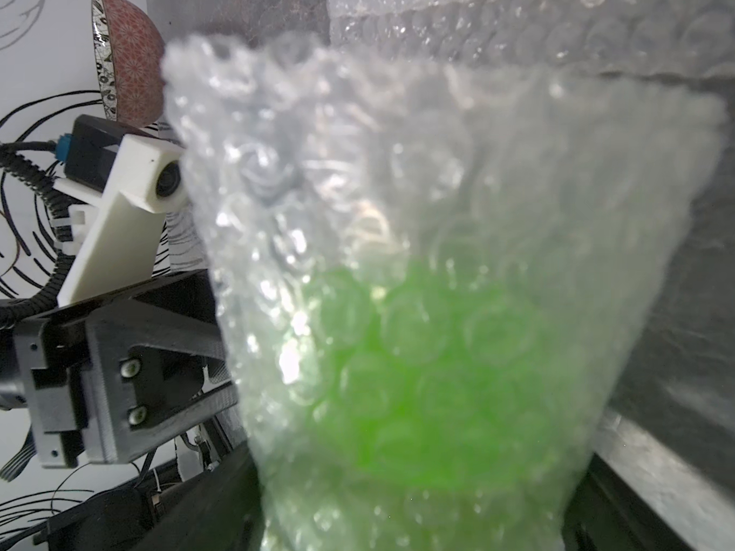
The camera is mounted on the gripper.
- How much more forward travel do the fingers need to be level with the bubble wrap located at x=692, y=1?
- 3.0 cm
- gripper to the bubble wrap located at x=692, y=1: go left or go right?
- right
